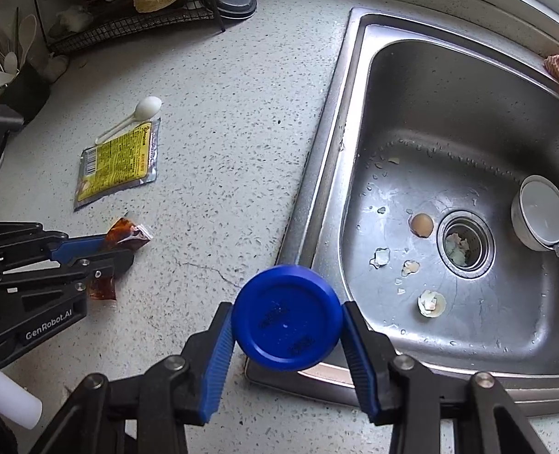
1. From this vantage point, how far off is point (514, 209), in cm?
30.9 cm.
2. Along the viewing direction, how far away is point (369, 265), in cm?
35.0 cm.
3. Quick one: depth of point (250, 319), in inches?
3.8 in.
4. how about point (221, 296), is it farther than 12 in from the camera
No.
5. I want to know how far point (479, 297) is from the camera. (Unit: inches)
12.4 in.
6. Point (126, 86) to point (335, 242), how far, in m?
0.296 m.
